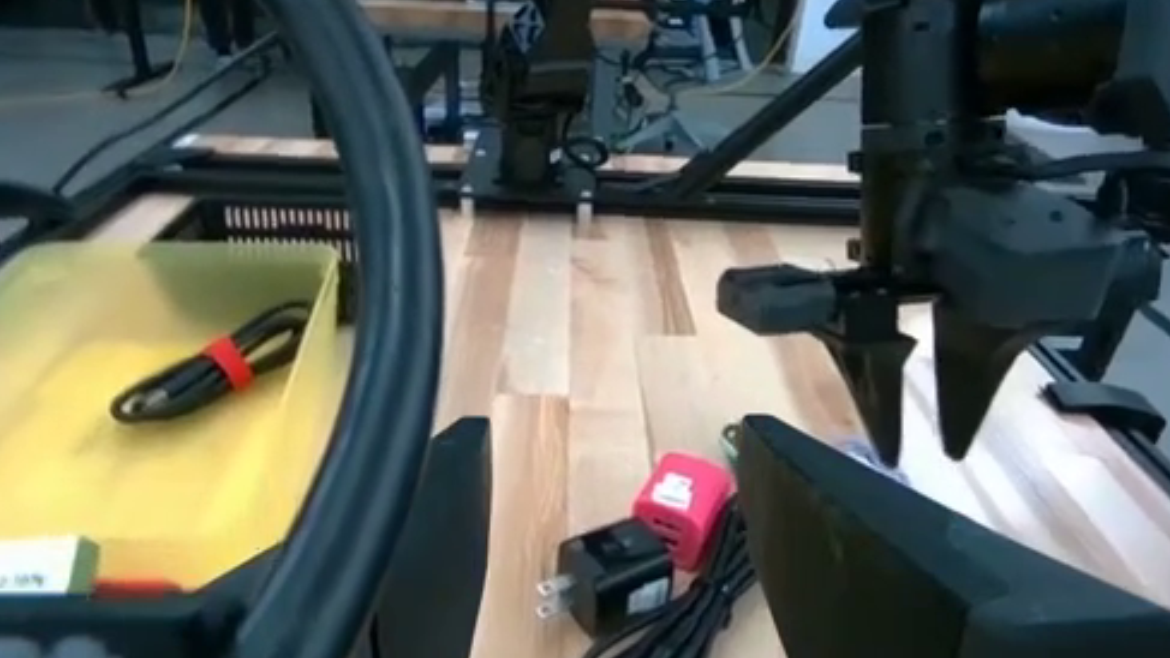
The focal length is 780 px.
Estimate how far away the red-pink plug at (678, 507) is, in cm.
34.2
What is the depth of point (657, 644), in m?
0.299
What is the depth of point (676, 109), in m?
3.151
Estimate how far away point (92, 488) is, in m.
0.379
